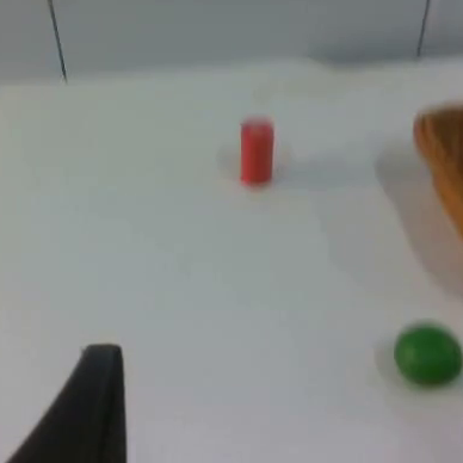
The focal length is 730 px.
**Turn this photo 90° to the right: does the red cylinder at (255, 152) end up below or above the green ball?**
Above.

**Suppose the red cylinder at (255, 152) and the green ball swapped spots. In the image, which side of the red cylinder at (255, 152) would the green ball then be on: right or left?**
Left.

